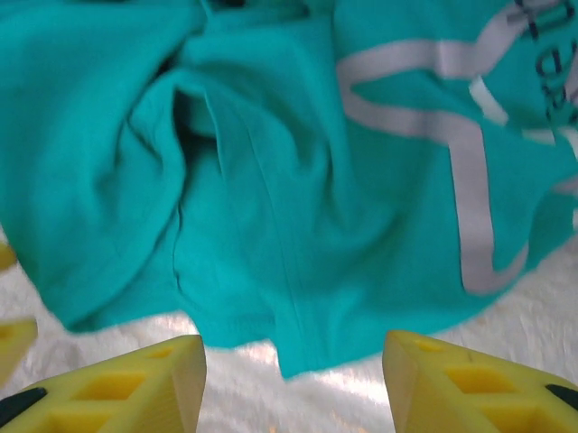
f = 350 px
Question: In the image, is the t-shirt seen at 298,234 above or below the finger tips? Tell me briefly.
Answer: In the image, the t-shirt seen at 298,234 is above the finger tips.

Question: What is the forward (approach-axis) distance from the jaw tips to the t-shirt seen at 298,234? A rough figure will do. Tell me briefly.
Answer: 6 centimetres forward.

